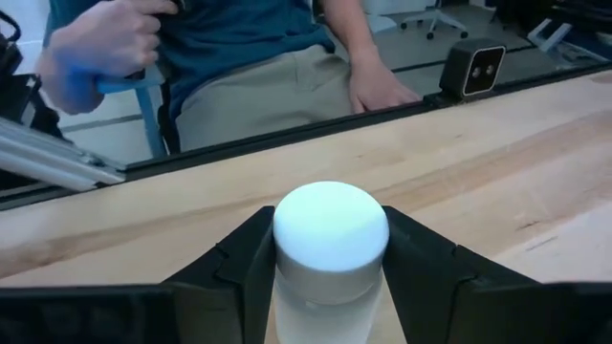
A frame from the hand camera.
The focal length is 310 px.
- the white cap located at (330, 218) width (real) (mm): 31
